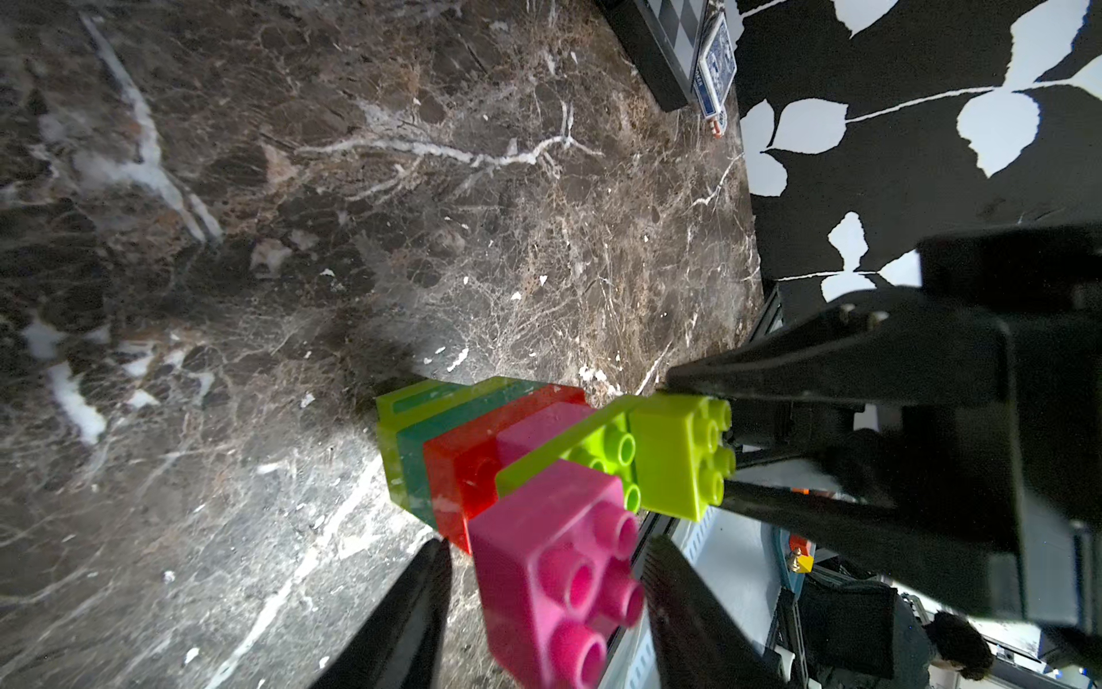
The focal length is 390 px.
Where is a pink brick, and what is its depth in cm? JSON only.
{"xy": [553, 541], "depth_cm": 7.5}
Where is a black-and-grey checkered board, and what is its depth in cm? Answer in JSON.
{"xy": [686, 32], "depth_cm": 36.4}
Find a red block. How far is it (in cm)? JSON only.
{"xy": [461, 453], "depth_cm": 12.4}
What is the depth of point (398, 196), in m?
0.20
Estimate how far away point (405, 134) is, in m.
0.20
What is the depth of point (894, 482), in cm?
12.1
